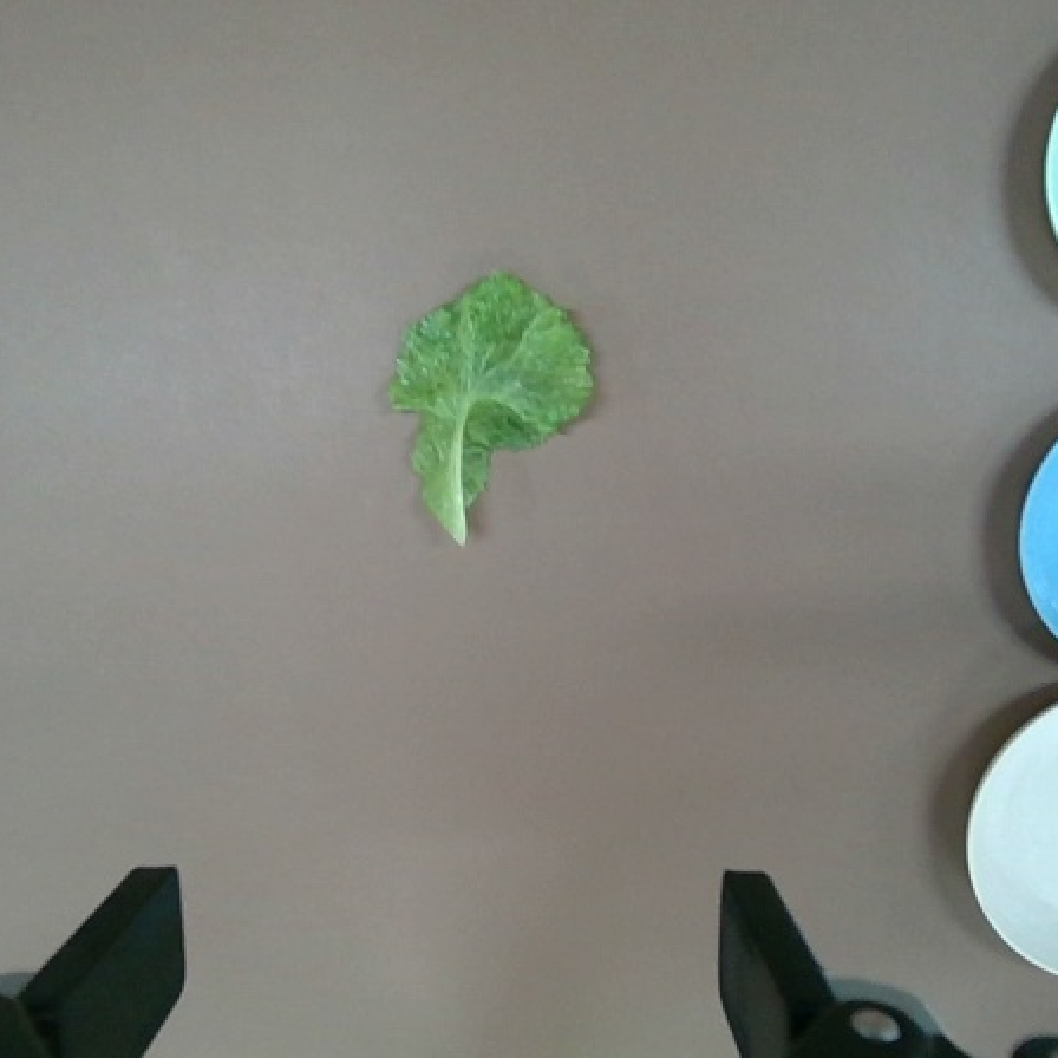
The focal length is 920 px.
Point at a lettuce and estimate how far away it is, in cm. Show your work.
Position in the image: (492, 371)
Opposite edges: (412, 462), (552, 305)
Span in the image = sqrt((552 - 412)^2 + (462 - 305)^2) = 210 px
True span ≈ 13.8 cm
Depth = focal length * true span / span in the image = 920 * 13.8 / 210 = 60.5 cm
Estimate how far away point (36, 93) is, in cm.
58.9
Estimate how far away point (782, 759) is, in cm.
65.1
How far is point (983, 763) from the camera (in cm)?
64.5
